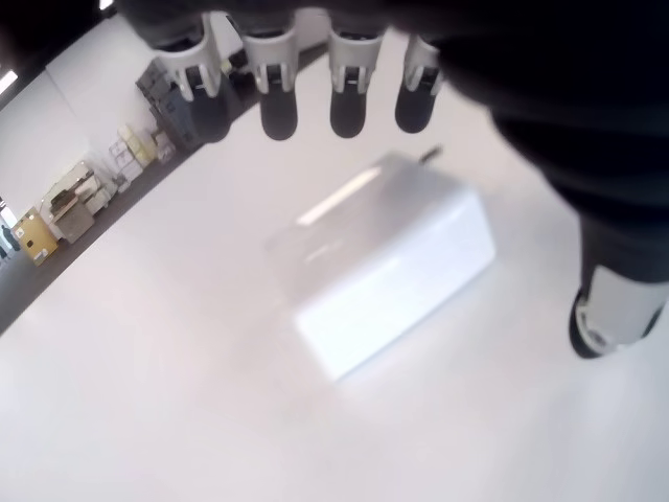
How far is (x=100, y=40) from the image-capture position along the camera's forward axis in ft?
13.941

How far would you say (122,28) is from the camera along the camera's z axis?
14.286 feet

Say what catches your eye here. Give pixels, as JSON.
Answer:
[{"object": "white charger", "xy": [386, 258]}]
